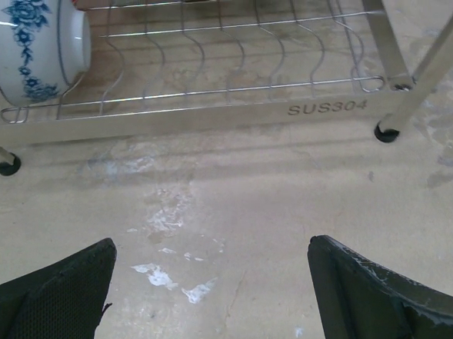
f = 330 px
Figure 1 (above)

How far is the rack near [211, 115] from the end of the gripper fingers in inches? 5.6
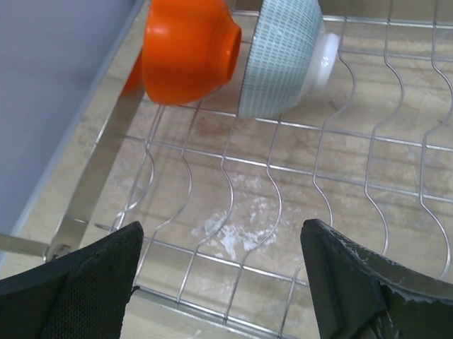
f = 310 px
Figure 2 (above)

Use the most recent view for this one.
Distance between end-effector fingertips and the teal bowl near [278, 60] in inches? 4.4
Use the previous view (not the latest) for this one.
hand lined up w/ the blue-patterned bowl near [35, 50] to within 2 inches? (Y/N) N
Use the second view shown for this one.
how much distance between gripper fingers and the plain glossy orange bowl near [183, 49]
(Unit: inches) 5.3
